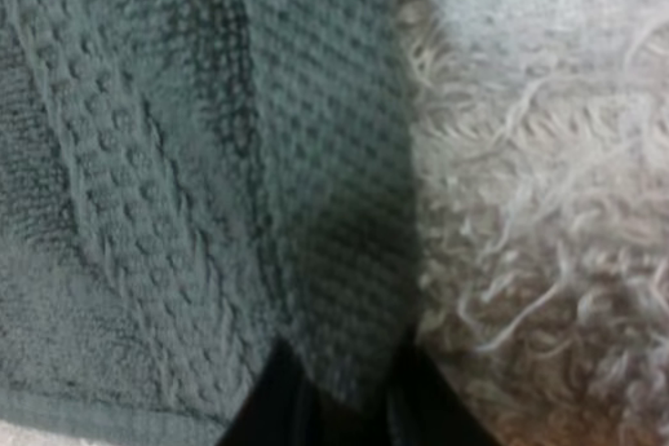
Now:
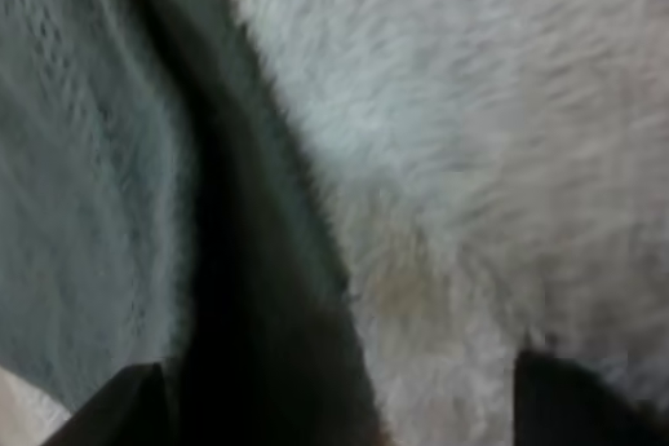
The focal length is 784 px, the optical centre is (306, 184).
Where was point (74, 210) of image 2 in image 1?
out of view
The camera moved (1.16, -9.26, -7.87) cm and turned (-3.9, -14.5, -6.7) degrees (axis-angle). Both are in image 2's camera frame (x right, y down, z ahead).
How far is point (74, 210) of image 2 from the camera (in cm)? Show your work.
In image 1: out of view, so can't triangulate
Depth by eye: about 18.0 cm
